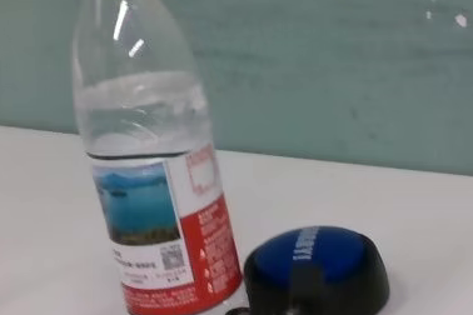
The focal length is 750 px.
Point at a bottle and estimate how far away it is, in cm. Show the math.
Pixel: (138, 90)
Edges: (93, 165), (211, 135)
Size in pixels = sqrt((211 - 93)**2 + (165 - 135)**2) = 122 px
Physical size ~ 5.8 cm
Depth = focal length * physical size / size in pixels = 750 * 5.8 / 122 = 35.7 cm
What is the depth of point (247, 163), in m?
0.715
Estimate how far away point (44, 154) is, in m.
0.850
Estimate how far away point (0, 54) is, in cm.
96.2
